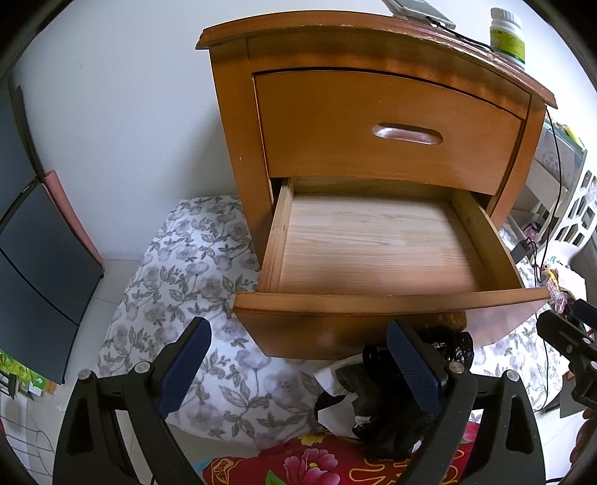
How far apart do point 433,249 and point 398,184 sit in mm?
156

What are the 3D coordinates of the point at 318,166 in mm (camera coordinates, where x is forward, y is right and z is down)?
(288, 27, -119)

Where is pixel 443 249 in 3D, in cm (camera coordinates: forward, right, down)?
(33.1, 24.6, -1.1)

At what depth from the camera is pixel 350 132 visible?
24.6 centimetres

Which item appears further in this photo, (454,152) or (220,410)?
(220,410)

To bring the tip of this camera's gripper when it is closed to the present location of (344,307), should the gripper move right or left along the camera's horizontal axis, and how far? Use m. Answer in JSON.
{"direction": "right", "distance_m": 0.037}

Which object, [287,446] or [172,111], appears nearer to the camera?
[287,446]

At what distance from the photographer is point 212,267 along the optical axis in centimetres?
55.8

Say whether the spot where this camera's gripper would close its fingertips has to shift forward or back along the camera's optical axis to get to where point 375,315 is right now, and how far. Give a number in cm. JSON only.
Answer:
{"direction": "forward", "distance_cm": 4.3}

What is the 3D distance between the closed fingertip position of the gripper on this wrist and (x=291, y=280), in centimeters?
18.2

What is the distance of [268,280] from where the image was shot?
0.798 ft

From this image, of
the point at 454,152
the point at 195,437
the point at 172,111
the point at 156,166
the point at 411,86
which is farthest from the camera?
the point at 156,166

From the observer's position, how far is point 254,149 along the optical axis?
26.7cm

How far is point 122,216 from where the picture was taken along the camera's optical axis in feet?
2.969

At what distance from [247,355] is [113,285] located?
1.232 m

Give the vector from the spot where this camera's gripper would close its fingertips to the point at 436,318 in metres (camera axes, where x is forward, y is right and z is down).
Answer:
(0.045, 0.127, 0.022)

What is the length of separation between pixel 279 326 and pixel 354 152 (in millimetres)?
225

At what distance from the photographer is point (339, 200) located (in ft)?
1.387

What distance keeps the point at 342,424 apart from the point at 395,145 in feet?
1.204

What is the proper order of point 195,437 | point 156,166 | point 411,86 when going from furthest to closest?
1. point 156,166
2. point 195,437
3. point 411,86

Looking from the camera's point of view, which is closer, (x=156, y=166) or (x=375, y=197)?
(x=375, y=197)

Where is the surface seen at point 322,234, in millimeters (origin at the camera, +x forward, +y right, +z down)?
(367, 41, -35)

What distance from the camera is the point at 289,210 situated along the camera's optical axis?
0.389 metres

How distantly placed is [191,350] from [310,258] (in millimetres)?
259

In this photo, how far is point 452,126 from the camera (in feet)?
0.684

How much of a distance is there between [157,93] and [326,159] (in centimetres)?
64.1

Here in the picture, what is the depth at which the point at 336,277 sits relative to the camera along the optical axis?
31.3 centimetres
